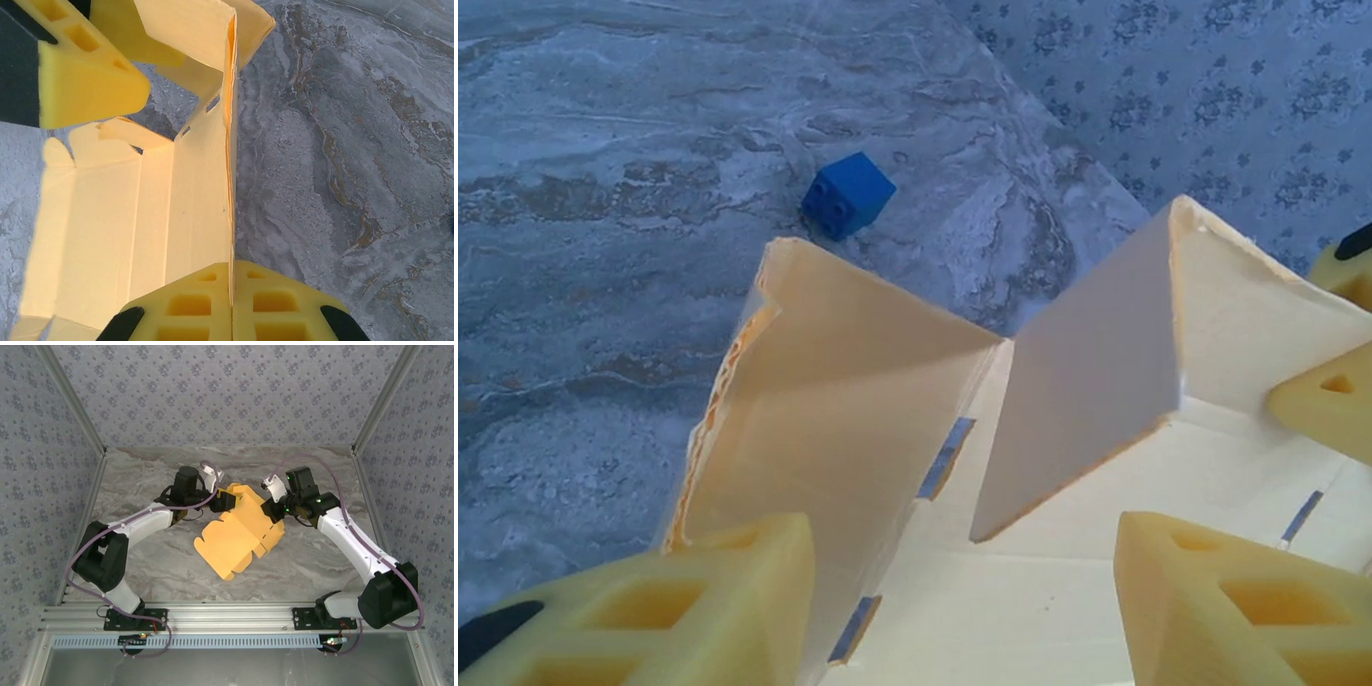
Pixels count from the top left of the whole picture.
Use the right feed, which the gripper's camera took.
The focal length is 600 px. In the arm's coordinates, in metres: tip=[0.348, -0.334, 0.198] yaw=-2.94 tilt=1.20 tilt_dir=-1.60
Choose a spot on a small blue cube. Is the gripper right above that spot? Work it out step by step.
Small blue cube: pixel (847, 194)
Where the gripper would land: (963, 545)
Error right in the image ≈ 0.006 m, after correcting for the viewing angle (in raw pixels, the point is left of the landing spot)
Error up in the image ≈ 0.237 m
Image right, in the arm's axes = (cos(yaw), sin(yaw)) = (cos(-2.94), sin(-2.94)) = (-0.980, -0.200)
Image up, in the arm's axes = (-sin(yaw), cos(yaw)) = (0.200, -0.980)
Move = error right × image right + error up × image up = 0.006 × (-0.980, -0.200) + 0.237 × (0.200, -0.980) = (0.042, -0.233) m
New position = tip + move = (0.348, -0.334) + (0.042, -0.233) = (0.390, -0.567) m
Distance to move = √(0.042² + (-0.233)²) = 0.237 m
Lined up (within 0.02 m)? 0.237 ≥ 0.02, so no
